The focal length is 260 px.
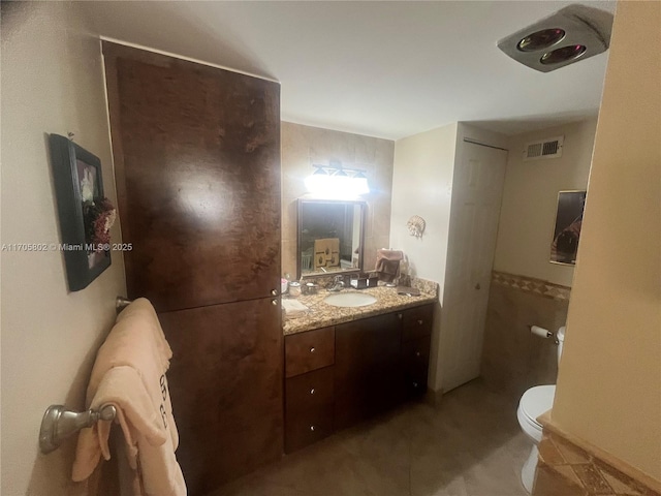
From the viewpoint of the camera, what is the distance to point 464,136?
5.81ft

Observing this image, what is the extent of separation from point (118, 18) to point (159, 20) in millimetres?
127

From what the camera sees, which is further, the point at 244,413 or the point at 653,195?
the point at 244,413

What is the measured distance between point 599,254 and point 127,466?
1328mm

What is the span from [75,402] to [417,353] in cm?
186

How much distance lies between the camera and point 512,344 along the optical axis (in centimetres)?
211

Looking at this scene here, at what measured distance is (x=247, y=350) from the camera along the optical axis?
130 cm

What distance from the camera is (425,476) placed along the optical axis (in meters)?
1.50

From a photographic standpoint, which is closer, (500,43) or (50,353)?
(50,353)

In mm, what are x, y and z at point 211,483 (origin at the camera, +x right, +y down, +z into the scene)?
(-594, 1170, 1315)

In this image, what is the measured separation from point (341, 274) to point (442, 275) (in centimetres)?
76

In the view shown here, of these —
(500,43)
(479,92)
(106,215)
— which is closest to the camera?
(106,215)

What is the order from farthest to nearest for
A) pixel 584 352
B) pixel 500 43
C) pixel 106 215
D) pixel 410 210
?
pixel 410 210, pixel 500 43, pixel 106 215, pixel 584 352

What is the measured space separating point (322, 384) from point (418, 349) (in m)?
0.79

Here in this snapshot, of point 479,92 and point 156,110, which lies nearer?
point 156,110

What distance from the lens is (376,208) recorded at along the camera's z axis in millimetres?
2236

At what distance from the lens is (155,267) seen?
1081mm

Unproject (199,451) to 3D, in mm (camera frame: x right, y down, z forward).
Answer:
(-625, 971, 1264)

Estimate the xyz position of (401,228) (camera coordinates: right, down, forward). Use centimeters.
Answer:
(59, -16, 222)

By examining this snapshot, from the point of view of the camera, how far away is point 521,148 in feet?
6.53

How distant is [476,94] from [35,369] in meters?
1.81

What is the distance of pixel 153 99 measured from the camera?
1.00 metres

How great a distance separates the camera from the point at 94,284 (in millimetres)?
730
